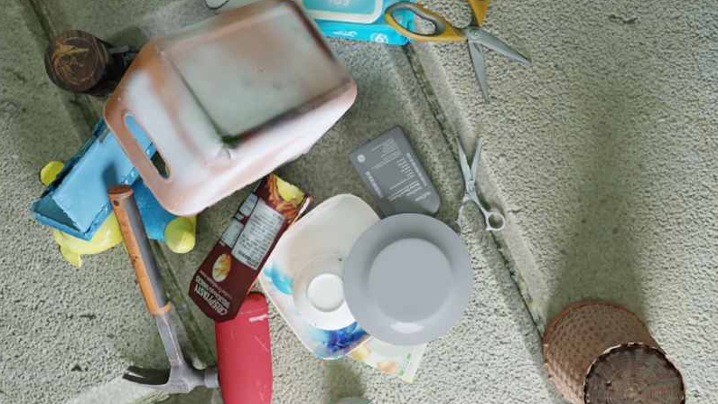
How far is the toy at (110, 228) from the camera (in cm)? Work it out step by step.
Opposite edges: (40, 180), (195, 244)
Physical size ≈ 22.9 cm
Apparent size = √((195 − 40)² + (244 − 180)²) = 168 px
Focal length ≈ 830 px
Distance = focal length × physical size / apparent size = 830 × 22.9 / 168 = 113.1 cm
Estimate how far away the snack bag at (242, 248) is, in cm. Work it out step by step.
Opposite edges: (289, 182), (203, 311)
Physical size ≈ 20.8 cm
Apparent size = √((289 − 203)² + (311 − 182)²) = 155 px
Distance = focal length × physical size / apparent size = 830 × 20.8 / 155 = 111.4 cm
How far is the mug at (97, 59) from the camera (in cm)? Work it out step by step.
Opposite edges: (45, 48), (125, 72)
Physical size ≈ 11.3 cm
Apparent size = √((125 − 45)² + (72 − 48)²) = 84 px
Distance = focal length × physical size / apparent size = 830 × 11.3 / 84 = 111.7 cm
